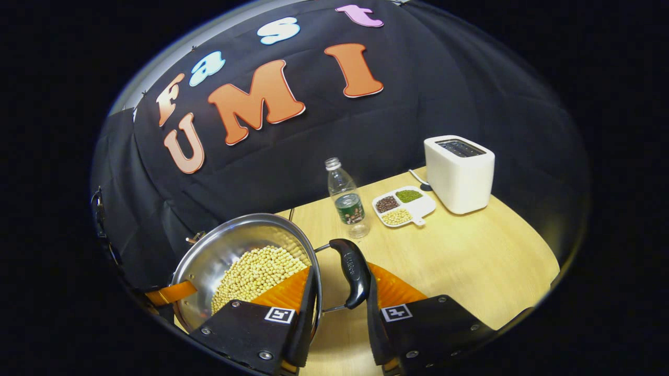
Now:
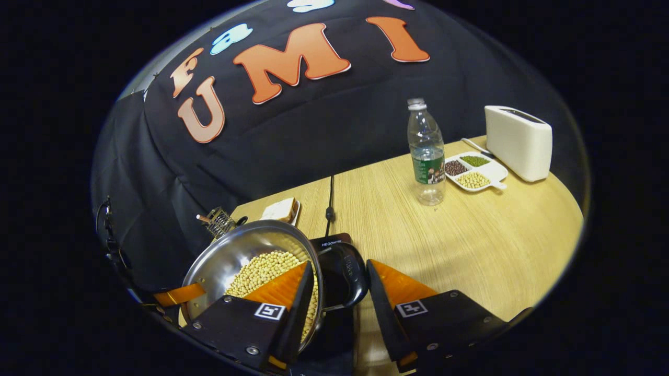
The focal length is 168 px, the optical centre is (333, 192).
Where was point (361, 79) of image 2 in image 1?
[314, 120]
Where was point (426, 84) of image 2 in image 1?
[376, 118]
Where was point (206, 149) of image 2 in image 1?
[189, 178]
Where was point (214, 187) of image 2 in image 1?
[198, 211]
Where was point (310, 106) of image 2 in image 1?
[272, 147]
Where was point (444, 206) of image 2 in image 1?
[366, 239]
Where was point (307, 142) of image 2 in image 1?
[271, 178]
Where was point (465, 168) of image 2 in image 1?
[396, 204]
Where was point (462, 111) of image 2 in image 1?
[413, 140]
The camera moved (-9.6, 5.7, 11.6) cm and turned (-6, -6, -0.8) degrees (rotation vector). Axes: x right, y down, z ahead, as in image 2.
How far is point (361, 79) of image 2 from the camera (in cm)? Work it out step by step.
Match in image 1: (314, 120)
Lens distortion: too large to triangulate
Depth ≈ 42.6 cm
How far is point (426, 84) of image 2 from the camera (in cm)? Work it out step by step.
Match in image 1: (376, 118)
Lens distortion: too large to triangulate
Depth ≈ 40.8 cm
